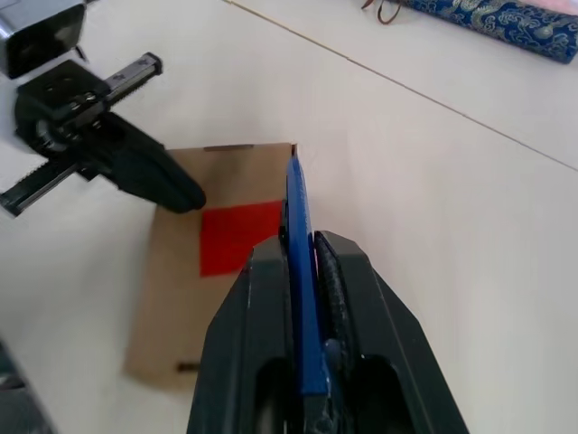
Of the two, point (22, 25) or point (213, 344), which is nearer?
point (213, 344)

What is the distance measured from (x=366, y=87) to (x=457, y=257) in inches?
7.64

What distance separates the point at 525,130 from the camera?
1.041 ft

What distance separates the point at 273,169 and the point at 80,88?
4.50 inches

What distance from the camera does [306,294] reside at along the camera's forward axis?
0.231 feet

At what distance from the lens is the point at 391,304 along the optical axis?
0.067 metres

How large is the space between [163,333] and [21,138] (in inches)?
5.11

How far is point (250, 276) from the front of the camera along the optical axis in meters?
0.072

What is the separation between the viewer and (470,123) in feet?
1.061

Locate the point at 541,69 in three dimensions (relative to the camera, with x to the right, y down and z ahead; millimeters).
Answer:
(269, -154, 364)

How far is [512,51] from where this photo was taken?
382mm

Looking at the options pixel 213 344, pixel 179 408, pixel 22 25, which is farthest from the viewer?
pixel 179 408

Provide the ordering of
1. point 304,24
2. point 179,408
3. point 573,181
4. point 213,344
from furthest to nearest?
point 304,24 > point 573,181 > point 179,408 > point 213,344

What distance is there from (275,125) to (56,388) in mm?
259

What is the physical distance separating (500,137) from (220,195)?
0.847 ft

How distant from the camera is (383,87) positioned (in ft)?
1.163

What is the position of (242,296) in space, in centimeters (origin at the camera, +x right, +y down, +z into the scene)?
(-0.8, 1.5, 6.8)

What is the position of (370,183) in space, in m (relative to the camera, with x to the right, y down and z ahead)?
(0.071, -0.028, 0.290)

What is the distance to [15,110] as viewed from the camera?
7.06 inches

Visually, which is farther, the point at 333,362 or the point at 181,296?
the point at 181,296

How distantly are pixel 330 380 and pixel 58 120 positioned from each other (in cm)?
17.9

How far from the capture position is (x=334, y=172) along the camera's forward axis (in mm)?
297

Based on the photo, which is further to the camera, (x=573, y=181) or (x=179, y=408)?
(x=573, y=181)
